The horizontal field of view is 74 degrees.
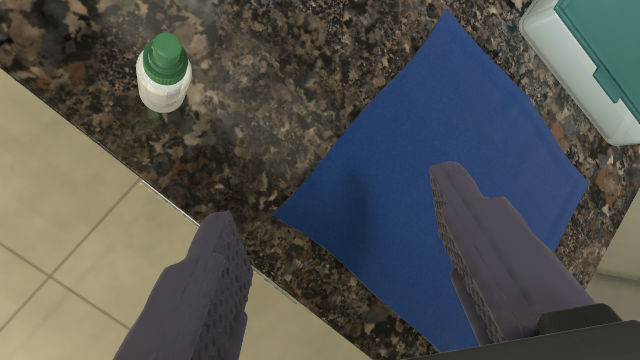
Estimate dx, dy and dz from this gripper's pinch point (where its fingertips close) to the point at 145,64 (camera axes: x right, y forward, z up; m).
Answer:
(-0.097, 0.071, 0.076)

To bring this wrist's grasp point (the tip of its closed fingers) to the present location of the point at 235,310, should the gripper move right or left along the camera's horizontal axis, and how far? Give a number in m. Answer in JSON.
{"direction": "left", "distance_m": 0.032}

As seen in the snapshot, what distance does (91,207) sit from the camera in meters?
1.099

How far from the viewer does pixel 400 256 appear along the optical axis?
14.83 inches

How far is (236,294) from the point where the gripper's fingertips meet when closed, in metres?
0.042

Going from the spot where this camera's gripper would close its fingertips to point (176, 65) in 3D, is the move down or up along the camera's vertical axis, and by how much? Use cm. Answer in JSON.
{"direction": "up", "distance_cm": 7.5}

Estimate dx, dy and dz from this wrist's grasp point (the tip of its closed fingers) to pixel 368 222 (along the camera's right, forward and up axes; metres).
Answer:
(0.036, 0.213, -0.021)

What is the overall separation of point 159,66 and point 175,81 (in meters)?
0.018

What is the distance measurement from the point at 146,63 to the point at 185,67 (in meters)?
0.020

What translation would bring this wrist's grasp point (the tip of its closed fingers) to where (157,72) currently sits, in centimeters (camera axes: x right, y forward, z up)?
(-9.2, 7.3, 7.2)

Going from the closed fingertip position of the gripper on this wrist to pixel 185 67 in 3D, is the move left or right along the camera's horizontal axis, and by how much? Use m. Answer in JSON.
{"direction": "left", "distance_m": 0.079}

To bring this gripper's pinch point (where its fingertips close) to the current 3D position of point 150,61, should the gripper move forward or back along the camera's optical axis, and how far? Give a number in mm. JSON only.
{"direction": "forward", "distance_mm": 68}

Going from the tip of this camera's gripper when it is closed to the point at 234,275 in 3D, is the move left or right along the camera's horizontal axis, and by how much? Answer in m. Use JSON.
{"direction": "left", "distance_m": 0.034}

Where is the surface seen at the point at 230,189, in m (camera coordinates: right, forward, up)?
(-0.069, 0.327, -0.007)

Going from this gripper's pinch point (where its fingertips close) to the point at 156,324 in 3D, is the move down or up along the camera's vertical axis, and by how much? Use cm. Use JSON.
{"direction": "down", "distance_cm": 1.9}

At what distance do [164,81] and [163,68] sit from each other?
0.015 metres

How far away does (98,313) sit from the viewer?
3.610 feet

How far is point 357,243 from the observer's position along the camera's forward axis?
0.361 metres

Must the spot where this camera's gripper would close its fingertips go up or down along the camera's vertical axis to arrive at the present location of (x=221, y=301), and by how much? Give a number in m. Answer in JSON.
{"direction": "down", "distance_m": 0.020}

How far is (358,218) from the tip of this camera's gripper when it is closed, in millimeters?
212
